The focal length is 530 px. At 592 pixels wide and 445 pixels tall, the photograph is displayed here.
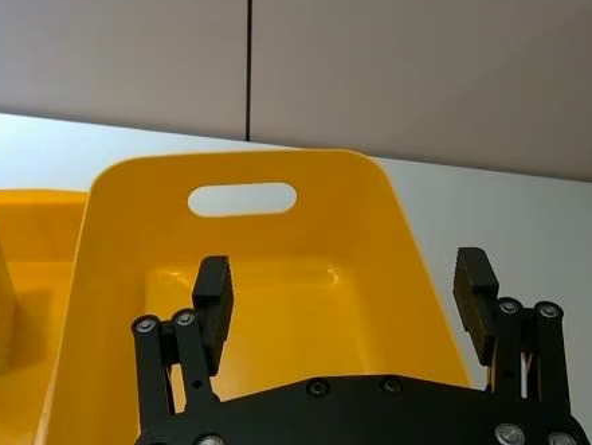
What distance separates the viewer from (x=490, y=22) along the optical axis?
1.465 feet

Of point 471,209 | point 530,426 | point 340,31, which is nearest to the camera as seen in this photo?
point 530,426

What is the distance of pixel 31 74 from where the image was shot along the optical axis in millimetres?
520

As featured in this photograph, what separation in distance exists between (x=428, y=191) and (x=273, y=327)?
0.749 feet

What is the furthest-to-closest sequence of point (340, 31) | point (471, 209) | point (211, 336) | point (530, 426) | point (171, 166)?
point (471, 209) → point (340, 31) → point (171, 166) → point (211, 336) → point (530, 426)

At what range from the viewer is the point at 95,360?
30.2 cm

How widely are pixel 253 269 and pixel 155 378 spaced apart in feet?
0.99

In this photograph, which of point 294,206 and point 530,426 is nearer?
point 530,426

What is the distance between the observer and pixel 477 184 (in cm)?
55.5

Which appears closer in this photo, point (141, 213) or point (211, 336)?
point (211, 336)

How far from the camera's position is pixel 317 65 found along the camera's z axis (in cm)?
49.2

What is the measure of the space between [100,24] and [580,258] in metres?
0.50

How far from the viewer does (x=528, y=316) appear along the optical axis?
0.491 feet

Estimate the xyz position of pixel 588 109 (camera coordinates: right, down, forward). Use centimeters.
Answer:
(29.6, -11.4, 51.0)

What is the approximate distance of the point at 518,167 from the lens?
22.57 inches

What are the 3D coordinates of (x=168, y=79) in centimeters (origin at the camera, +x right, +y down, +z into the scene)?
(-12.3, -13.8, 51.5)

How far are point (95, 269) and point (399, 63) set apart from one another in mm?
322

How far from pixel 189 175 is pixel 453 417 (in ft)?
0.96

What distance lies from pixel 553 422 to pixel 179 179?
1.008 ft

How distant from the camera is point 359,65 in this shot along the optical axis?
1.605 ft

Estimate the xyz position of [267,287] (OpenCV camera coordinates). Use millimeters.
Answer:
(-22, 52, 435)

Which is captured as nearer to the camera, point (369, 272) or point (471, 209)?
point (369, 272)

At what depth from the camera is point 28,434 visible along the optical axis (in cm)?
34.0
